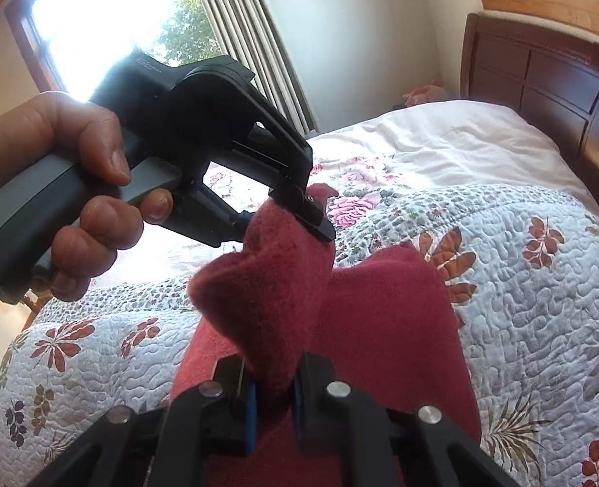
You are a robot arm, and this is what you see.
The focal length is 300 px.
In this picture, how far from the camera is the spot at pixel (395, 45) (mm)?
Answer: Approx. 1480 millimetres
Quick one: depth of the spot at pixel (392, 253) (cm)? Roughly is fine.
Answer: Approx. 38 centimetres
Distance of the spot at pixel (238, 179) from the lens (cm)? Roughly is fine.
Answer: Approx. 113 centimetres
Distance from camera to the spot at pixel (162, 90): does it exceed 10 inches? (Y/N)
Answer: N
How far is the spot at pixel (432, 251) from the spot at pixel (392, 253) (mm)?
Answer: Approx. 55 millimetres
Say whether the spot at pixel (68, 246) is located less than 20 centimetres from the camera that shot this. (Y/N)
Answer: Y
